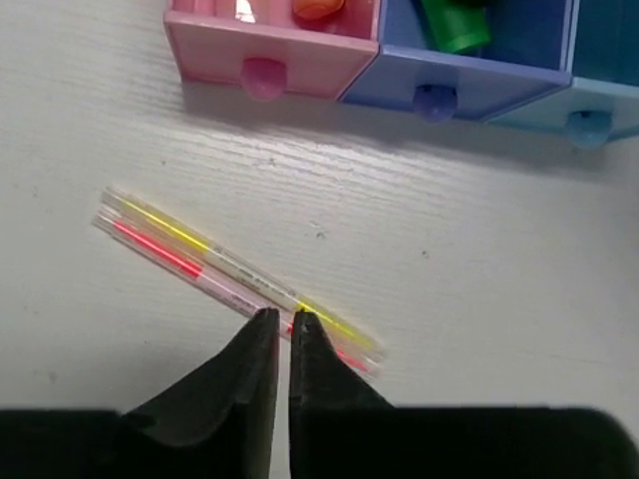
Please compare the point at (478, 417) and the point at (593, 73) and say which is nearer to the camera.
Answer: The point at (478, 417)
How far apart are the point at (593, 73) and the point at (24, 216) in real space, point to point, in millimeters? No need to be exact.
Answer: 288 millimeters
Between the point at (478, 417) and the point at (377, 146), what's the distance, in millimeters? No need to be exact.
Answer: 244 millimeters
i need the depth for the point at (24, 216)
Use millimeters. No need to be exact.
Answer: 243 millimeters
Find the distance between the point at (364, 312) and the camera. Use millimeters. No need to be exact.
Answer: 270 millimeters
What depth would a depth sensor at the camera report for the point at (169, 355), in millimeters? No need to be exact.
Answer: 254 millimeters
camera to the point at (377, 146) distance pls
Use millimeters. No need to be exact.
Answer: 271 millimeters
